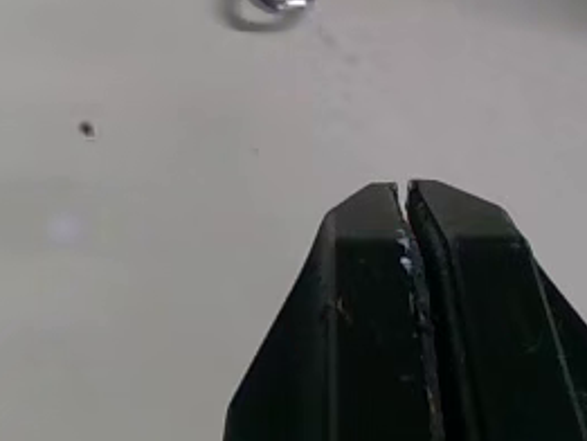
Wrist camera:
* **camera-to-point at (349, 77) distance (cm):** 20
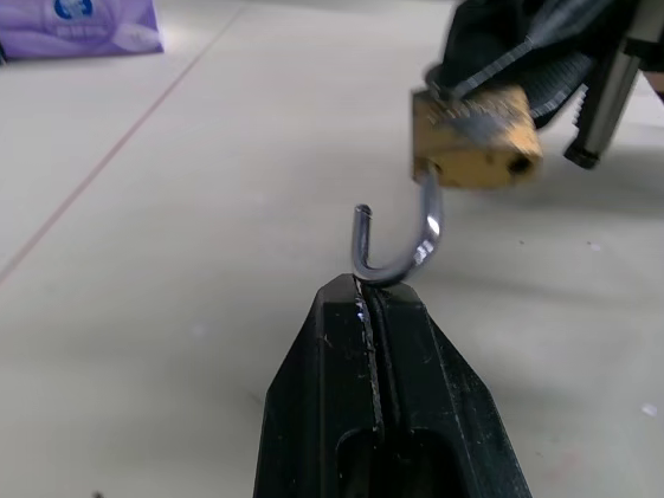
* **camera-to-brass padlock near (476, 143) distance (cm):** 9
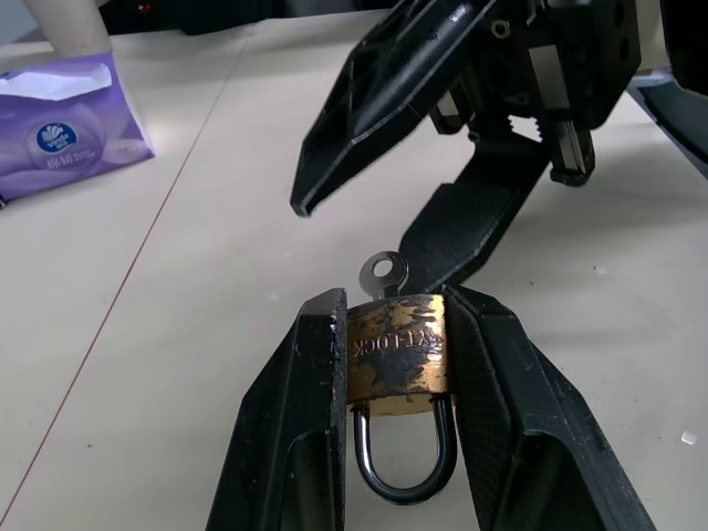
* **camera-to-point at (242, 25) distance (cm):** 64
